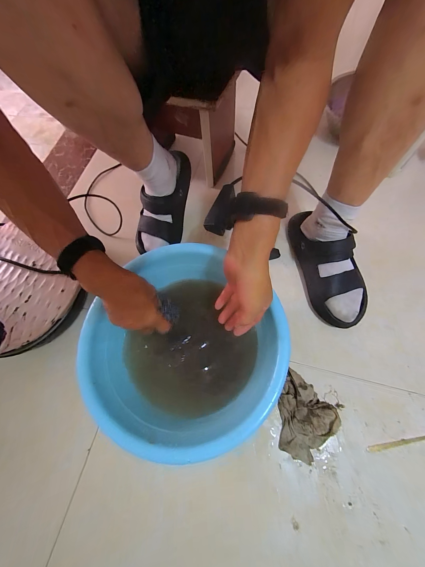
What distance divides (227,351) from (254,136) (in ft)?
1.206

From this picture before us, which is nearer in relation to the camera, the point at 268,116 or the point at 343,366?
the point at 268,116

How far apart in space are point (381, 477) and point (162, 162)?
707mm

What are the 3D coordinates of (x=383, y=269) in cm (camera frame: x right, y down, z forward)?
(43.9, -3.5, 55.2)

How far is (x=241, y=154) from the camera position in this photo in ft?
2.330

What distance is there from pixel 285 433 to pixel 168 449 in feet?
0.717

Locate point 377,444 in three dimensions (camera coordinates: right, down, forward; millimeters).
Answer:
(303, 296, 396)

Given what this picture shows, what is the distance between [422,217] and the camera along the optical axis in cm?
59.4

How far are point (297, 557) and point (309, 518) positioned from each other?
0.051 m

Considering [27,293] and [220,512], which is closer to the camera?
[220,512]

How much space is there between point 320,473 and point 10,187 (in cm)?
63.0

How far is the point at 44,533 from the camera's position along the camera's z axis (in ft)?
1.174

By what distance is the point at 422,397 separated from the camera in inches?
16.31

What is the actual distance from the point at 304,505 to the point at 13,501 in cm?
50.6

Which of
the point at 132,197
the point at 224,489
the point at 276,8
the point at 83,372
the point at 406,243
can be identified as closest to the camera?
the point at 276,8

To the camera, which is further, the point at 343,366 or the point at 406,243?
the point at 406,243

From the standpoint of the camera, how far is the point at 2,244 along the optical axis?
0.463 m

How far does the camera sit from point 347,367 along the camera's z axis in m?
0.439

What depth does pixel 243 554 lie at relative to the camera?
333mm

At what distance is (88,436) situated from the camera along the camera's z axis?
0.413 meters

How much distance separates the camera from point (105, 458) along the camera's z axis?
0.392 meters

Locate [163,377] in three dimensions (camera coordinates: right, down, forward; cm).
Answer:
(-9.1, 17.5, 40.5)

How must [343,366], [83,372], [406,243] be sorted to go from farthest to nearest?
[406,243], [343,366], [83,372]
